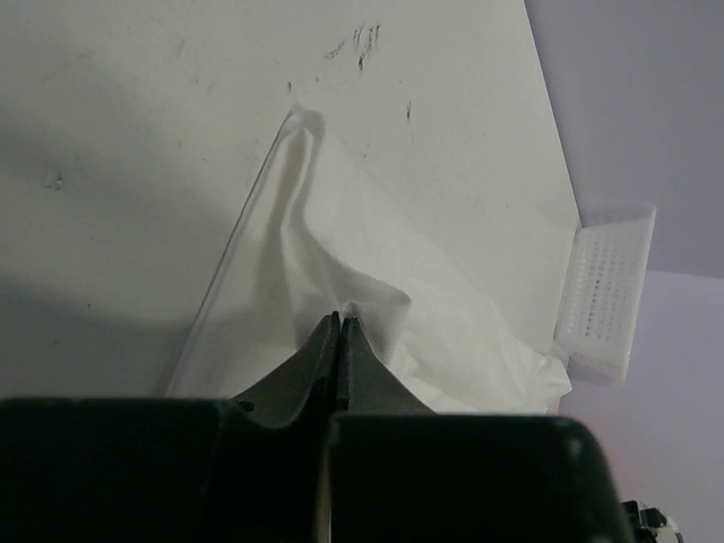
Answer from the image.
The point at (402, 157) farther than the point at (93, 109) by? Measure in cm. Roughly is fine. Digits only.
13
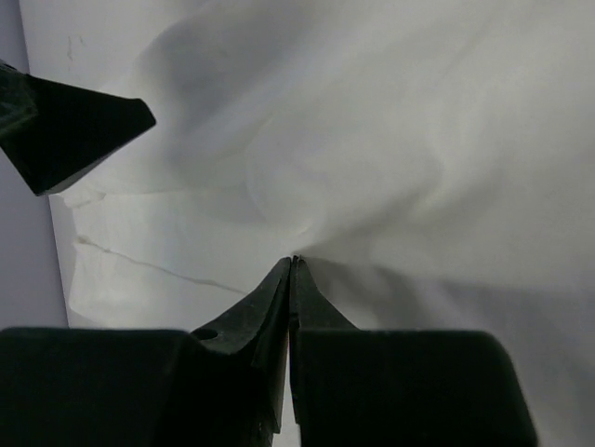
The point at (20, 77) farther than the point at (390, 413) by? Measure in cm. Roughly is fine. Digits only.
7
